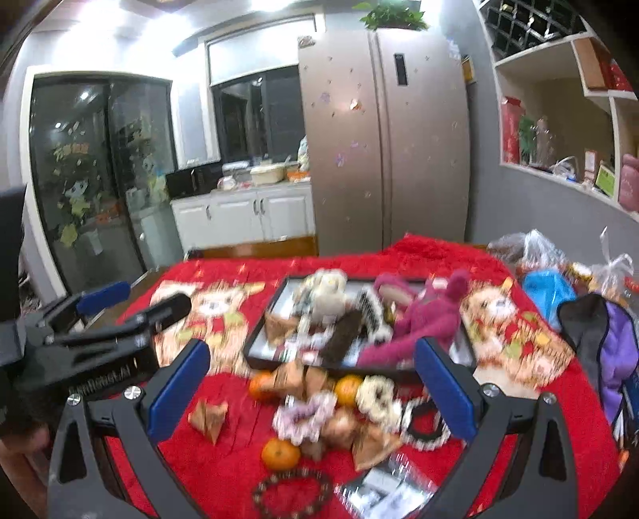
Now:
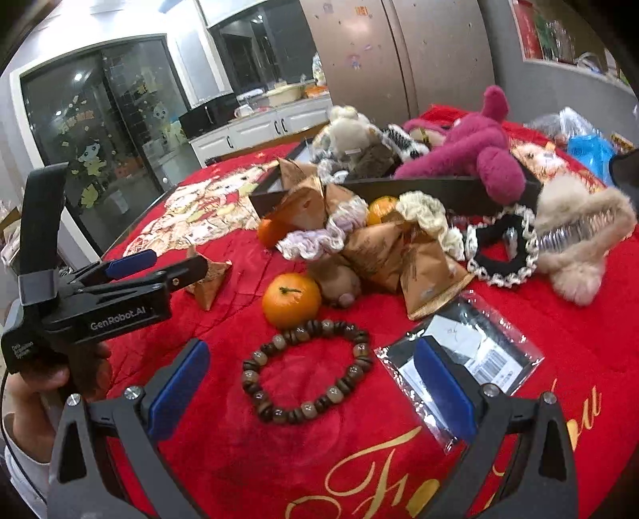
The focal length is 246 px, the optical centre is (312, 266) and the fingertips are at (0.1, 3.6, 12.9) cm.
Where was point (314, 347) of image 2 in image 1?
[296, 483]
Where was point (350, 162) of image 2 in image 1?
[326, 326]
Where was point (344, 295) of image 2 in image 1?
[316, 455]
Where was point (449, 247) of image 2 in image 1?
[388, 428]
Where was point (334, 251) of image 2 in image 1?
[312, 442]
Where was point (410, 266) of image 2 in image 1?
[359, 441]
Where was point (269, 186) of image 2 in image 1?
[255, 337]
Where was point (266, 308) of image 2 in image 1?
[264, 458]
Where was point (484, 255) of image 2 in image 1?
[414, 426]
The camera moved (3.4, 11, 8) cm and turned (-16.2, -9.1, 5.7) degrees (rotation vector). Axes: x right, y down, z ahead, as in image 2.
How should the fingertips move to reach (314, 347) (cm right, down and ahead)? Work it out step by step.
Match in image 1: (296, 483)
Lens distortion: large, but it mostly cancels out here
With the camera's turn undone = (296, 483) rotated by (16.2, 9.1, -5.7) degrees = (350, 382)
Disparity in x = 350 − 314 = 36 px
Pixels from centre = 350 − 312 = 38 px
Depth = (focal length × move right − pixels from centre × move ahead) ÷ disparity = (246 × 3.4 − 38 × 8) ÷ 36 = (836.4 − 304) ÷ 36 = 532.4 ÷ 36 = 14.8 cm
Right of the camera ≈ 0.1 cm
Down from the camera ≈ 5.1 cm
From the fingertips = (right, down, depth) − fingertips = (0.1, 5.1, 14.8) − (0.1, 3.6, 12.9) = (0.0, 1.5, 1.9) cm
Is that point where the fingertips would close? no
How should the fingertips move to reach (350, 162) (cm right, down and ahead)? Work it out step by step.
Match in image 1: (326, 326)
Lens distortion: too large to triangulate
Depth by eye ≈ 27.7 cm
Right of the camera ≈ 4.6 cm
Down from the camera ≈ -12.7 cm
From the fingertips = (right, down, depth) − fingertips = (4.6, -12.7, 27.7) − (0.1, 3.6, 12.9) = (4.5, -16.3, 14.8) cm
Is that point where the fingertips would close? no
